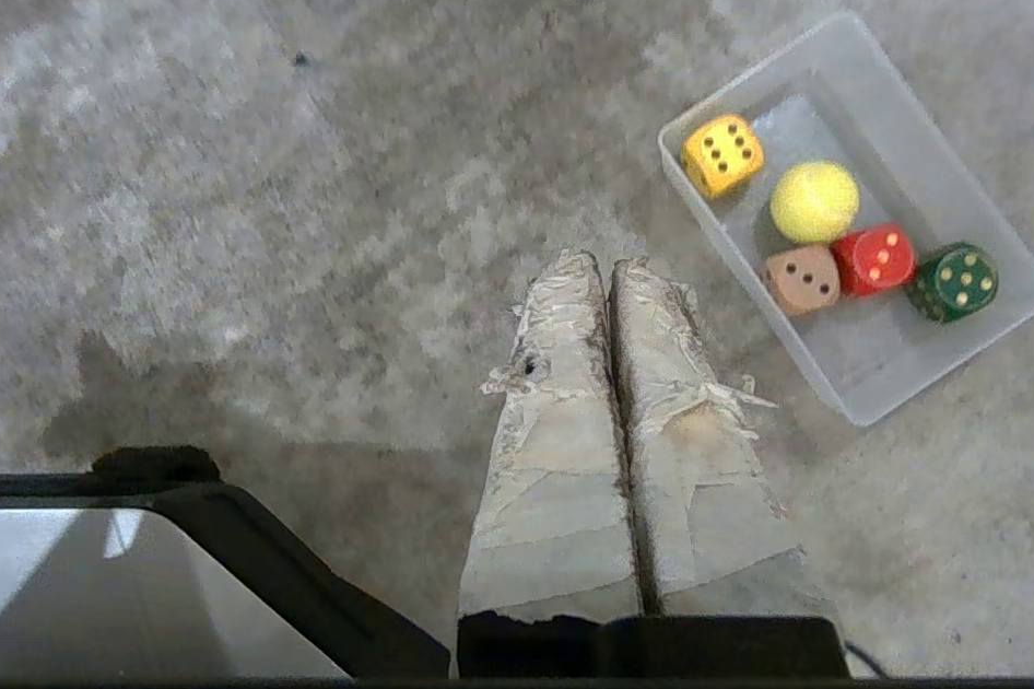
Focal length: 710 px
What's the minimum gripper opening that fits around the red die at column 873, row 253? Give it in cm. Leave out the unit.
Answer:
5.6
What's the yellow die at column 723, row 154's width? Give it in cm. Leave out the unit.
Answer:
5.7
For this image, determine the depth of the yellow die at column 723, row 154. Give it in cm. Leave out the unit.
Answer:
54.4
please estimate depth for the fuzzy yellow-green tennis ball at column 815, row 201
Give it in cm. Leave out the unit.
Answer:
53.4
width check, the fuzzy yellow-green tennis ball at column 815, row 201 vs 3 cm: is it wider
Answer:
Yep
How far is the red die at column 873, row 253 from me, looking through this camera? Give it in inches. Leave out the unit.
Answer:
21.1
